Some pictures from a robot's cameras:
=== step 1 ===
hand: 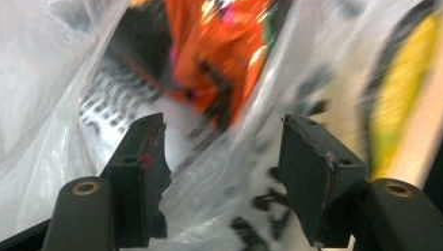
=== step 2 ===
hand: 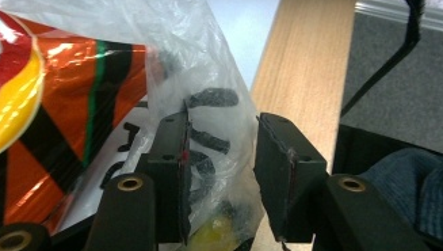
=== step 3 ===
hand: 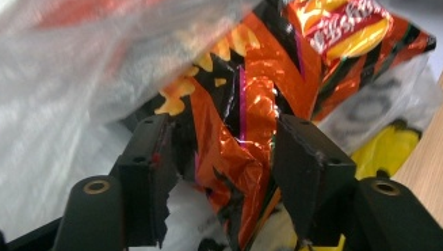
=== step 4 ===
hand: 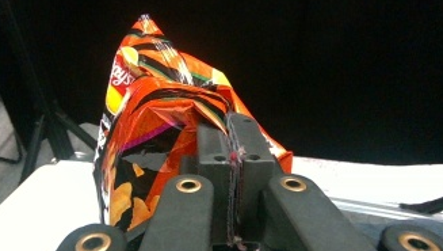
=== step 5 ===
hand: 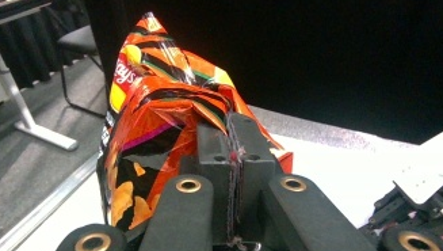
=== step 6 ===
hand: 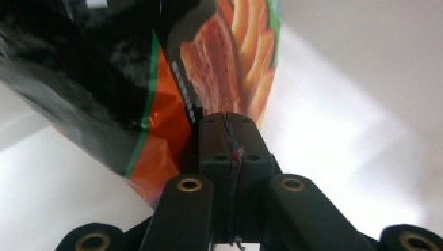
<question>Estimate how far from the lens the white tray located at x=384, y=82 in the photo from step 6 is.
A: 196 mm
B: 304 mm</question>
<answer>A</answer>
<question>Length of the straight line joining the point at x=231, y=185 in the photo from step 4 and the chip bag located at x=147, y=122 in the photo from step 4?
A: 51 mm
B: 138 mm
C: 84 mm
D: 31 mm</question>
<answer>A</answer>
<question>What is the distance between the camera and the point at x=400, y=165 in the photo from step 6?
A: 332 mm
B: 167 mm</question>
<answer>B</answer>
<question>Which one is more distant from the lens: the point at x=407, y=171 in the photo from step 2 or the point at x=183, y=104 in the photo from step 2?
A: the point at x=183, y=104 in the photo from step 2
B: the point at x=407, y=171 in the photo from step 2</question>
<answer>B</answer>
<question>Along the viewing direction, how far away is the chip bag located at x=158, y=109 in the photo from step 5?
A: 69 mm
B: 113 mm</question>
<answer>B</answer>
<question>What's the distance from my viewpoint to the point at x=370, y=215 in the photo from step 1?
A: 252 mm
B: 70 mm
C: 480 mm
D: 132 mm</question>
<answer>B</answer>
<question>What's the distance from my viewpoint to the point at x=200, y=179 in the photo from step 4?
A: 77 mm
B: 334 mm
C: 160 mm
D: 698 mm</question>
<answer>A</answer>
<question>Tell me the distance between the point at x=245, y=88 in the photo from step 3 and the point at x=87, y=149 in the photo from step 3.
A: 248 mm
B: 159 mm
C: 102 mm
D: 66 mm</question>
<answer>C</answer>
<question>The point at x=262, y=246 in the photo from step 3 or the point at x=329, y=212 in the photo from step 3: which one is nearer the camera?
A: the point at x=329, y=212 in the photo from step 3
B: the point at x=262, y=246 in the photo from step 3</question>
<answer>A</answer>
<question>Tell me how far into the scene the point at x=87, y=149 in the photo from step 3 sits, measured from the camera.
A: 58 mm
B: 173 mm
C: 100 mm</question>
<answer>B</answer>
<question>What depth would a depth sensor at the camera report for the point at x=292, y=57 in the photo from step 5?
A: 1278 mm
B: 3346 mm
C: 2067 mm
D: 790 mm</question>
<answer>A</answer>
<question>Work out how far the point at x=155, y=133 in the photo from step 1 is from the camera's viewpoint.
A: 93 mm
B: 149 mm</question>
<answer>A</answer>
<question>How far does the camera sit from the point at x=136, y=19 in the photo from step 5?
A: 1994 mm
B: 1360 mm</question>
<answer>B</answer>
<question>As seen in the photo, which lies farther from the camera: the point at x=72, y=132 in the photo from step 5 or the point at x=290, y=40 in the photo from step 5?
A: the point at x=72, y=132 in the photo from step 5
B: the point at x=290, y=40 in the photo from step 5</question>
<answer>A</answer>
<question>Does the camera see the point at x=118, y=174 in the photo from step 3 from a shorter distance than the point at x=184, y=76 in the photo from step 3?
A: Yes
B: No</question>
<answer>A</answer>
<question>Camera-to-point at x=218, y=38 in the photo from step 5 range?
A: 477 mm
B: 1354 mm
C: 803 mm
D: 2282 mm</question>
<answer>B</answer>
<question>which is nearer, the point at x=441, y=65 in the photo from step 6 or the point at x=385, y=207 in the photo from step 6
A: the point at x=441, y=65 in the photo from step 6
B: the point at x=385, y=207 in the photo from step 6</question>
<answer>B</answer>
